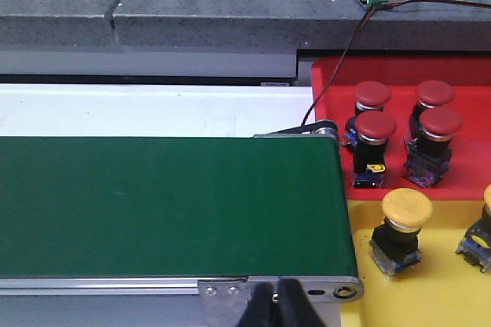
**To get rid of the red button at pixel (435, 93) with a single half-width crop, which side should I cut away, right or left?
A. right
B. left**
A. right

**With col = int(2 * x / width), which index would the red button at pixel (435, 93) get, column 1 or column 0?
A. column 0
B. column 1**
B. column 1

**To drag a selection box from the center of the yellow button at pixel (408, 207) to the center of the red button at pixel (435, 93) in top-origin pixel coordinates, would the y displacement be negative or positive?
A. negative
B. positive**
A. negative

